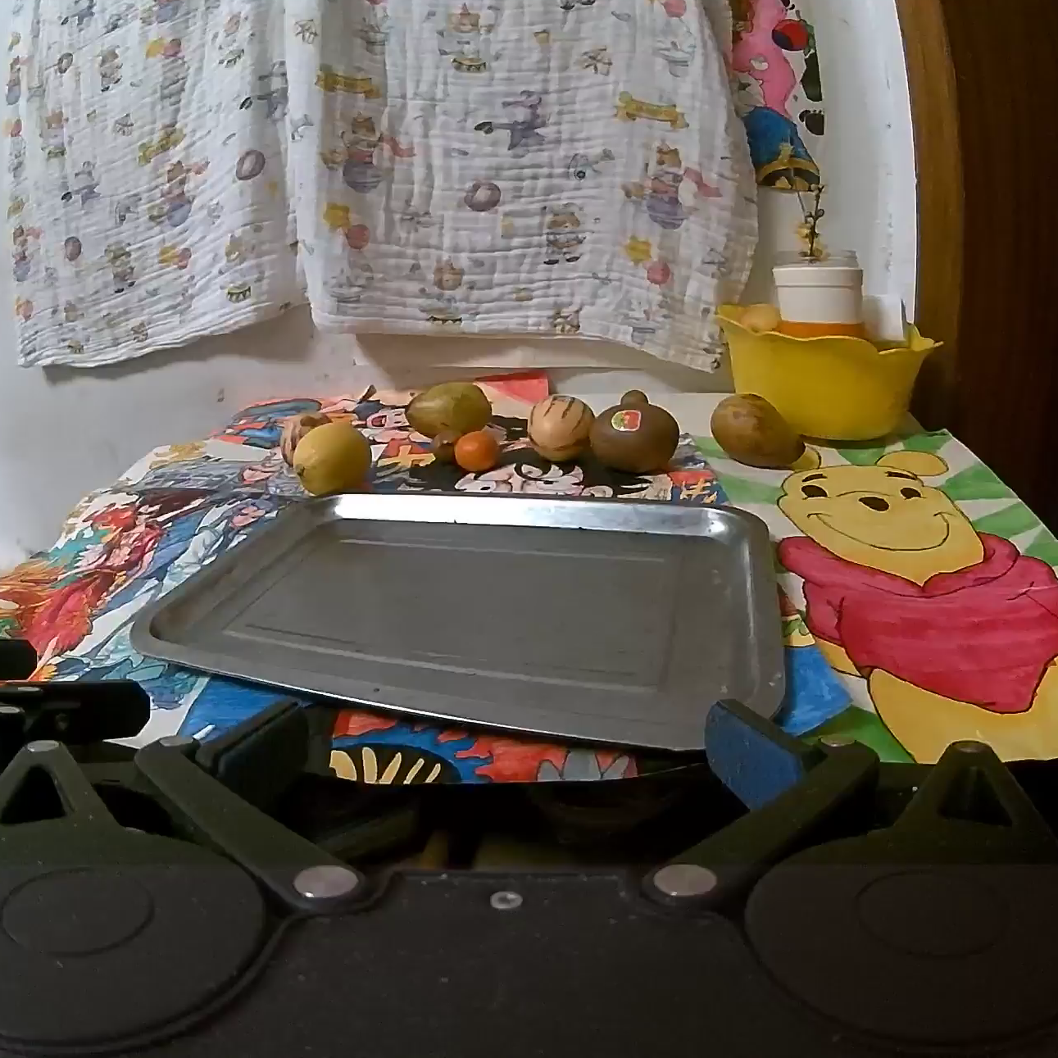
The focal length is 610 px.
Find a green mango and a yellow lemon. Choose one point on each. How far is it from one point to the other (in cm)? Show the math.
Green mango: at (449, 409), depth ≈ 50.8 cm
Yellow lemon: at (333, 458), depth ≈ 42.2 cm
Difference in the image plane ≈ 9.3 cm
Depth difference = 50.8 − 42.2 = 8.6 cm
Distance = √(difference in the image plane² + depth difference²) = √(9.3² + 8.6²) = 12.7 cm
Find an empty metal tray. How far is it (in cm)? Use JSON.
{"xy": [738, 649], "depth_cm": 24.3}
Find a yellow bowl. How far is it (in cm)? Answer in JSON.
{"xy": [824, 379], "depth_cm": 42.9}
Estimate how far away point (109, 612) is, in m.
0.327
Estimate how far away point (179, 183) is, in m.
0.560
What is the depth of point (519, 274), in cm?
58.0
